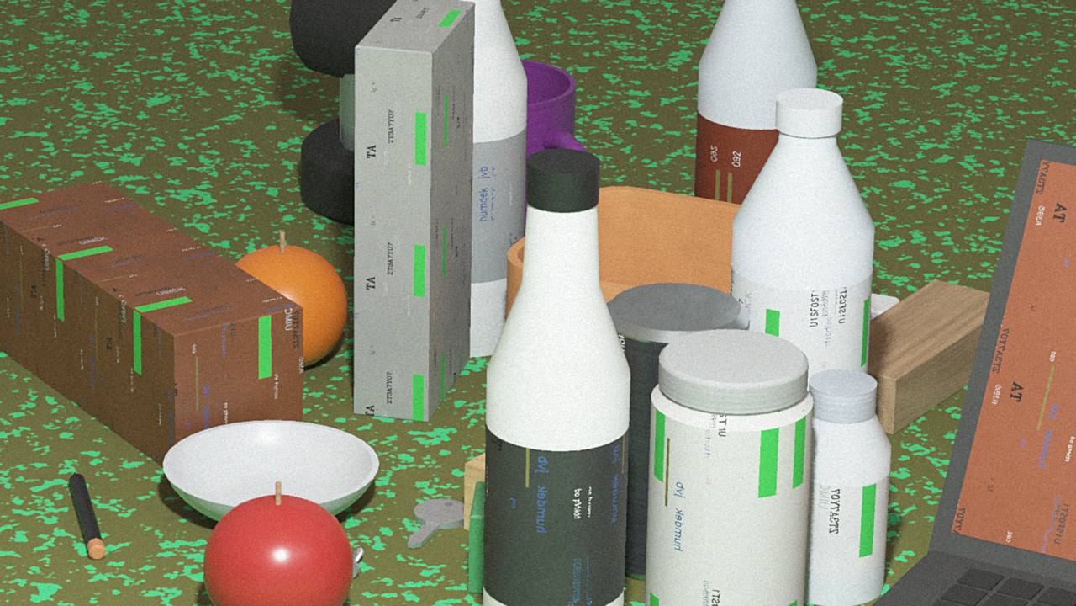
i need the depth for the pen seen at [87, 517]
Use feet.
Roughly 6.3 feet
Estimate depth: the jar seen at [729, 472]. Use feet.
Roughly 5.8 feet
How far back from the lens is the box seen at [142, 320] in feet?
Roughly 6.4 feet
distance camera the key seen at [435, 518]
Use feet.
Roughly 6.3 feet
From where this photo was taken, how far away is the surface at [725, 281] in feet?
Roughly 6.9 feet
